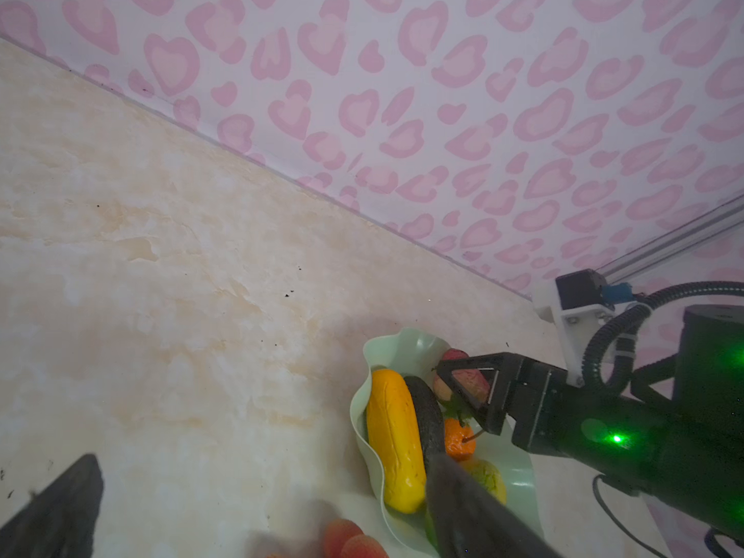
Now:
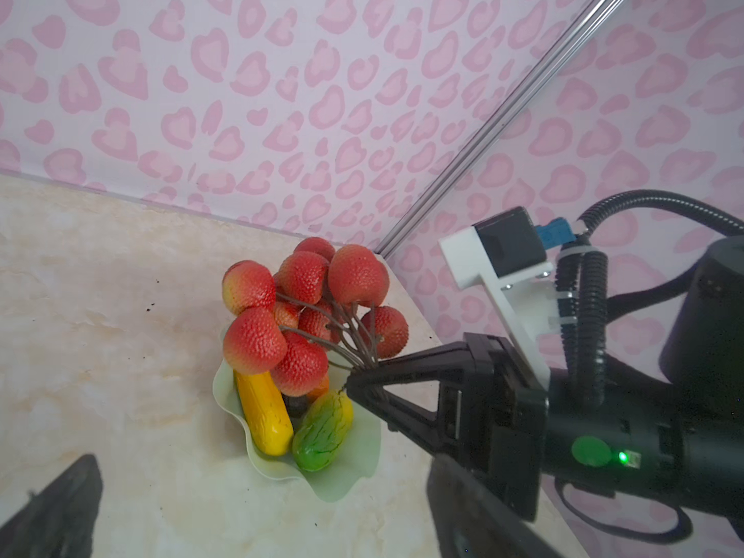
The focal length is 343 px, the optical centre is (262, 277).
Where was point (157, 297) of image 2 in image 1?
[297, 284]
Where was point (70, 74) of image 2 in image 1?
[269, 38]
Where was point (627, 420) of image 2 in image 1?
moved
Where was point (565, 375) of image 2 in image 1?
moved
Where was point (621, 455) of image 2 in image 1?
moved
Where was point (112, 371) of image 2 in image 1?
[245, 348]
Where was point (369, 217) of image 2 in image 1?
[546, 260]
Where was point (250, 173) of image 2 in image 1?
[417, 176]
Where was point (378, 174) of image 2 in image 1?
[580, 210]
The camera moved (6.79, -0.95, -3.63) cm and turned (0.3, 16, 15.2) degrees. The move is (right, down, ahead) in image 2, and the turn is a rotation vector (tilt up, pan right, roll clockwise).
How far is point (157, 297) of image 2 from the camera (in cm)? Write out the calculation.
In image 1: (297, 284)
Lens distortion: small
With the camera's turn undone = (297, 284) rotated by (-0.3, -16, -15.2) degrees = (202, 289)
Shift in x = 202 - 157 = 45 px
Pixels from centre = 202 - 262 = -60 px
Depth = (focal length * move right - pixels from centre * move ahead) / shift = (343 * 6.79 - (-60) * (-3.63)) / 45 = (2328.97 - 217.8) / 45 = 2111.17 / 45 = 46.9 cm
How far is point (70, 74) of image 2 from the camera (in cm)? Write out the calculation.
In image 1: (269, 38)
Lens distortion: small, but non-square pixels can throw off triangulation
Estimated depth ~ 45.0 cm
